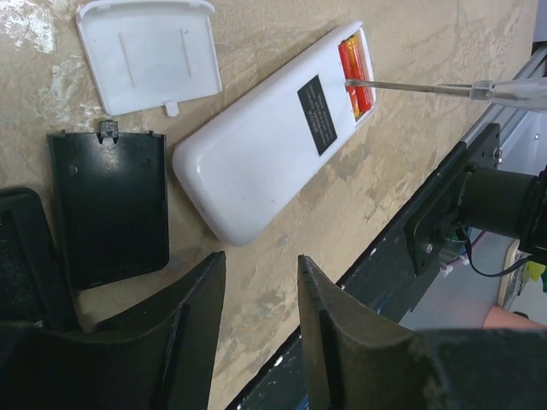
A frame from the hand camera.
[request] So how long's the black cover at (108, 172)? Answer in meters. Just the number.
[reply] 0.060
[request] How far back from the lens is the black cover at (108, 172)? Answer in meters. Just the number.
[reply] 0.120
